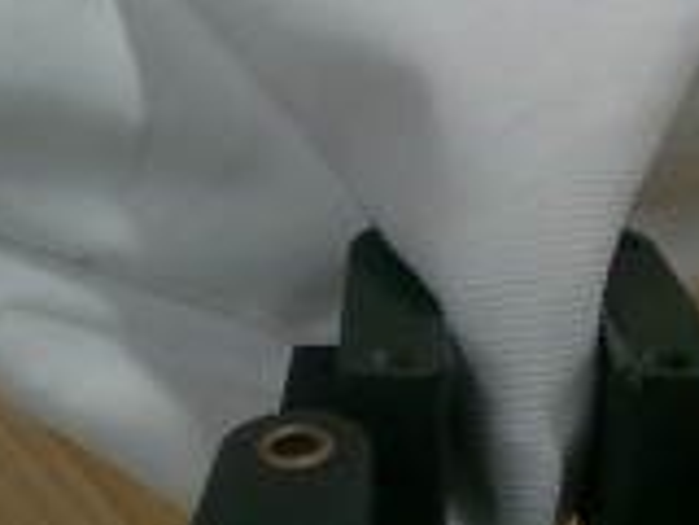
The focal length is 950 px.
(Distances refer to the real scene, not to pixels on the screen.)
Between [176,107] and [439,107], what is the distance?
34mm

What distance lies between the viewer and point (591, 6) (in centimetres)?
8.9

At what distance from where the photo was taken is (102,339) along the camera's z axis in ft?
0.390

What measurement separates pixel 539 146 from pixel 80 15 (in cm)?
5.4

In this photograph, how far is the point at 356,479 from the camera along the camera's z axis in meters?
0.067

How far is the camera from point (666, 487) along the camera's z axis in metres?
0.075

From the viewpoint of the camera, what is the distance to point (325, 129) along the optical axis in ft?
0.316

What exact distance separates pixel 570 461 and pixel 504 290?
16mm

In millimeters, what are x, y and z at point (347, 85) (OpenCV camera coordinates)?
(0, -17, 92)

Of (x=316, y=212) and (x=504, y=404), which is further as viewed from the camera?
(x=316, y=212)

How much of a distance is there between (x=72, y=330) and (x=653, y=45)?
0.077m

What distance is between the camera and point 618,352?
0.078 meters

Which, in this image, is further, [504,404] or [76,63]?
[76,63]

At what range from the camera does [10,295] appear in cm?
12.5

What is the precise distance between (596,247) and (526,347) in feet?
0.037

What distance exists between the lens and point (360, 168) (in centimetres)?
9.4

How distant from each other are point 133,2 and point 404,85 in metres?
0.036

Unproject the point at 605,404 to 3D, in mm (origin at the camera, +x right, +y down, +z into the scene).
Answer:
(22, 12, 80)

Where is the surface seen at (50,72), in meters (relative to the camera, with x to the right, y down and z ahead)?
(-0.033, -0.021, 0.107)

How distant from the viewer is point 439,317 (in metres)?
0.084
